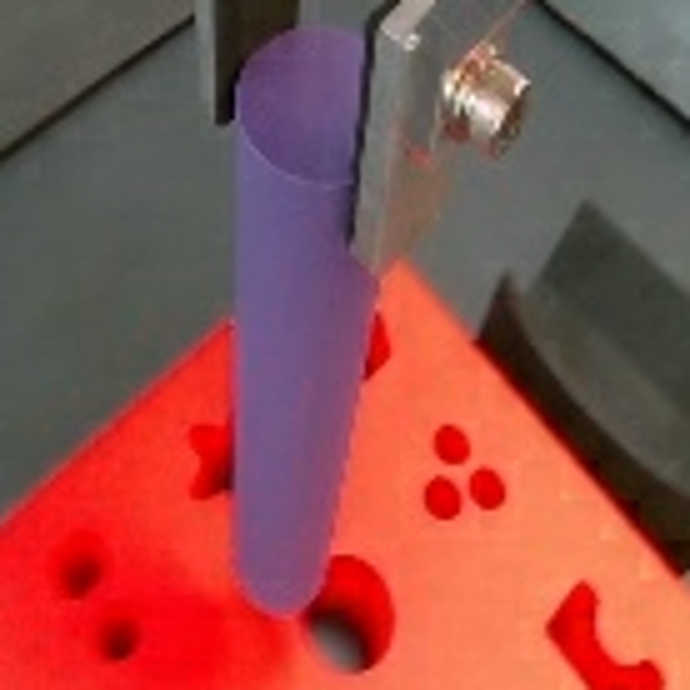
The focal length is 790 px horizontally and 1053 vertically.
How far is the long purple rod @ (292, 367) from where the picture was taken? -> The camera is 184 mm from the long purple rod @ (292, 367).
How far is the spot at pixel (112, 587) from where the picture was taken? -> The camera is 295 mm from the spot at pixel (112, 587).
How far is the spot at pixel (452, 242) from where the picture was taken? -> The camera is 448 mm from the spot at pixel (452, 242).
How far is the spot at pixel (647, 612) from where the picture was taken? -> The camera is 328 mm from the spot at pixel (647, 612).
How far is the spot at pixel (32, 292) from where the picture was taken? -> The camera is 391 mm from the spot at pixel (32, 292).
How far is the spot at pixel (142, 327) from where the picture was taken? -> The camera is 394 mm from the spot at pixel (142, 327).
